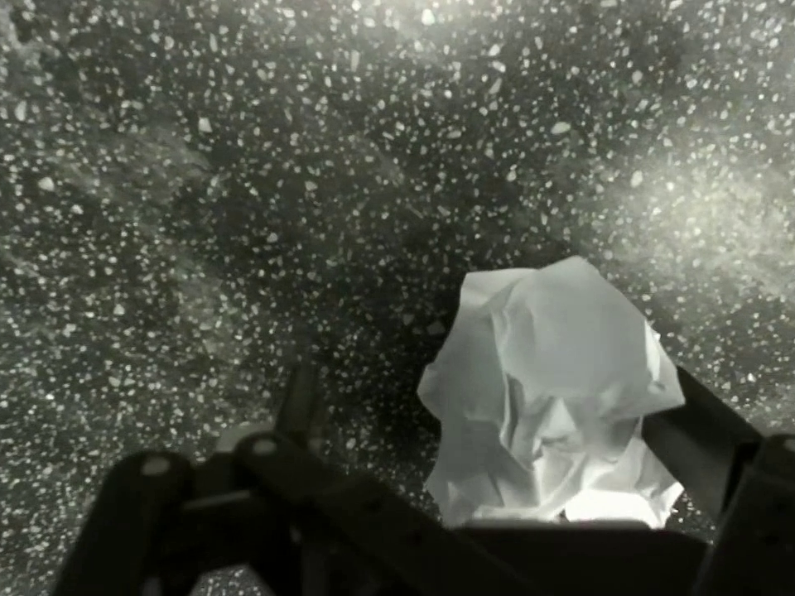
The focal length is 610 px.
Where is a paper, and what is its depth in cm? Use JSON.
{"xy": [551, 373], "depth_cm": 14.3}
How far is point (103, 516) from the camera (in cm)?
9.3
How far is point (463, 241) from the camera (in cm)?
18.4
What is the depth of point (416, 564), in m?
0.078
